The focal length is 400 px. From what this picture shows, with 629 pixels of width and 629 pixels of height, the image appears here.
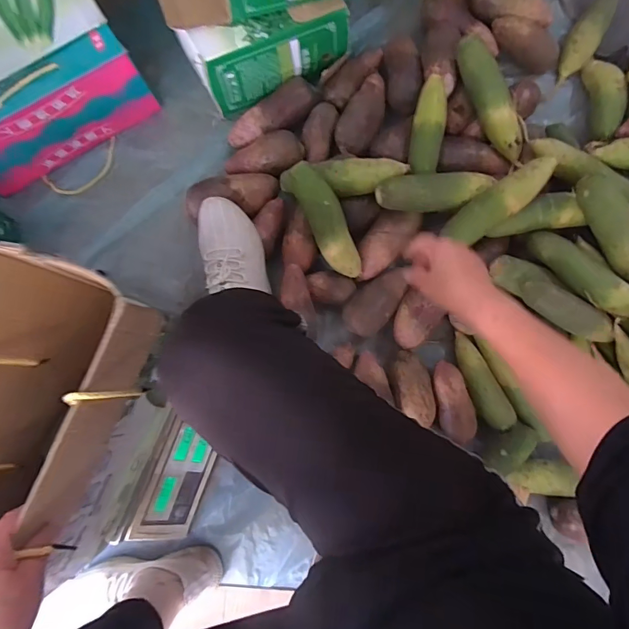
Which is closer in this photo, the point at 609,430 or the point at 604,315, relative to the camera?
the point at 609,430

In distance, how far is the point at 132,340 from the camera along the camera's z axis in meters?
0.41

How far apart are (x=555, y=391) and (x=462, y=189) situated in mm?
436

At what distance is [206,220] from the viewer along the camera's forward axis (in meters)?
0.66

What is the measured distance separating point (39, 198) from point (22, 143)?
10.0 centimetres

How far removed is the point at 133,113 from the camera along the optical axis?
79.0 centimetres

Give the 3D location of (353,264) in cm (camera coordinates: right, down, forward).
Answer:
(7.1, -8.6, 69.3)

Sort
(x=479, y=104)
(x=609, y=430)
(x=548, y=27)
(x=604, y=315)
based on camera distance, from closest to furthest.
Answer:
(x=609, y=430), (x=604, y=315), (x=479, y=104), (x=548, y=27)

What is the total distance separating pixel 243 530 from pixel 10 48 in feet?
2.75

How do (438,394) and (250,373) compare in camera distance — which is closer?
(250,373)

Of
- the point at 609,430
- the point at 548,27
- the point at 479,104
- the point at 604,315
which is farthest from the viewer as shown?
the point at 548,27

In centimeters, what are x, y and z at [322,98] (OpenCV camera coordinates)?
(1.9, -40.6, 77.2)

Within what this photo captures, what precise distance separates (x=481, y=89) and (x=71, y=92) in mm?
677

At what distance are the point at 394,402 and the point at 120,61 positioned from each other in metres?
0.72

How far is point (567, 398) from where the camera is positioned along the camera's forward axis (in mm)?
301

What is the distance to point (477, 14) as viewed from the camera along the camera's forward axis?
2.641 feet

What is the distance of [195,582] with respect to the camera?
2.123ft

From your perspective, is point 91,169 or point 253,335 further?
point 91,169

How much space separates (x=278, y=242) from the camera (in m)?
0.73

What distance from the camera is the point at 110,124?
790 mm

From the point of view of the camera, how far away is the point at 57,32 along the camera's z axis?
2.172ft

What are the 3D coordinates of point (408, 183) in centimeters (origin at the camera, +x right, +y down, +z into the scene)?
(15.4, -21.0, 64.4)

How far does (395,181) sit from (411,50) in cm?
30.9
